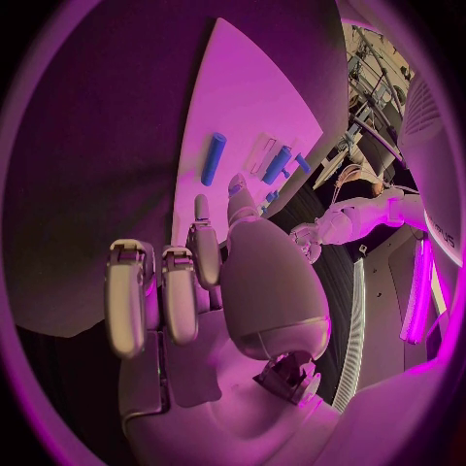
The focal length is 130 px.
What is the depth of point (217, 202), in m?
0.228
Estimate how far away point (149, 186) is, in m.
0.117
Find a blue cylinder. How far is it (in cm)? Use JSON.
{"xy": [218, 141], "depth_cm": 11.1}
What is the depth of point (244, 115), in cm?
12.0
